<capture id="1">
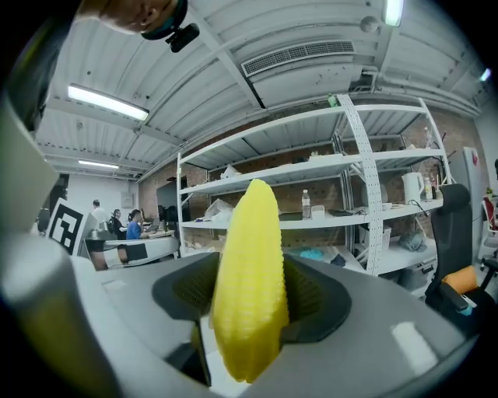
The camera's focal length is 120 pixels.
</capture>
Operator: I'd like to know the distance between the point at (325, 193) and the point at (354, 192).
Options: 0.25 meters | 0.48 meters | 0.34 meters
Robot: 0.34 meters
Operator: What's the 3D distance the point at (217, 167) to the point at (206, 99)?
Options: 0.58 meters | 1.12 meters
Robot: 1.12 meters
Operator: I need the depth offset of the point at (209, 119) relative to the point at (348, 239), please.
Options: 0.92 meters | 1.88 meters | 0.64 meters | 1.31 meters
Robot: 0.92 meters
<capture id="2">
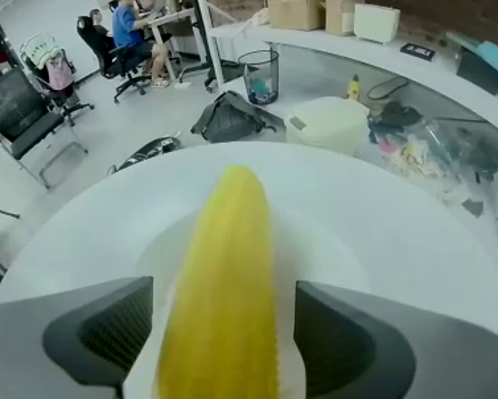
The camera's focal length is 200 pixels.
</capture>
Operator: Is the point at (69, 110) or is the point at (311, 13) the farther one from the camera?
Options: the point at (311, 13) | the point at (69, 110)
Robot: the point at (69, 110)
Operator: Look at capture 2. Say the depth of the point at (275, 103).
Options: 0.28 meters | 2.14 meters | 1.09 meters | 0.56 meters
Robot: 1.09 meters
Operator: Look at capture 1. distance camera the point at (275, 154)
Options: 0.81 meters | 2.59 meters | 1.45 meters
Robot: 1.45 meters
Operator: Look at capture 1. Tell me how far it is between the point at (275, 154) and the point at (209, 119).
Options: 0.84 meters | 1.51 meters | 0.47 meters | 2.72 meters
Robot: 1.51 meters
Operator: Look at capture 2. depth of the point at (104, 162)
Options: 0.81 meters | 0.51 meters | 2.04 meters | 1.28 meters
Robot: 1.28 meters
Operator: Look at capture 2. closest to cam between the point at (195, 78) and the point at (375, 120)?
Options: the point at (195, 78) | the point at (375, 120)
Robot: the point at (375, 120)
